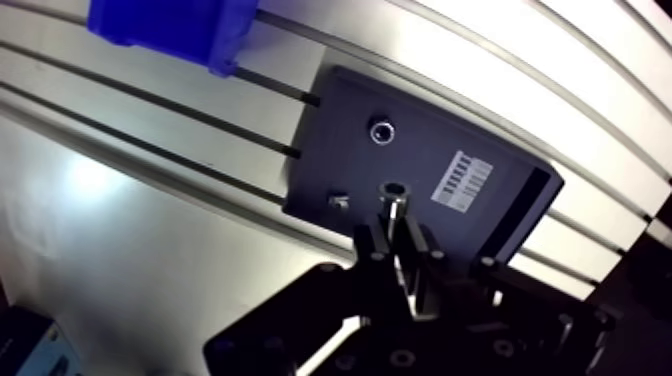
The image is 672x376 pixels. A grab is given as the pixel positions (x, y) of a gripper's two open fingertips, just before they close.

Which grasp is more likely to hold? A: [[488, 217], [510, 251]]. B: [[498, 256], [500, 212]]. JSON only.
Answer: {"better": "A", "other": "slips"}

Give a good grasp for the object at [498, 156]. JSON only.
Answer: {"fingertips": [[419, 190], [465, 103]]}

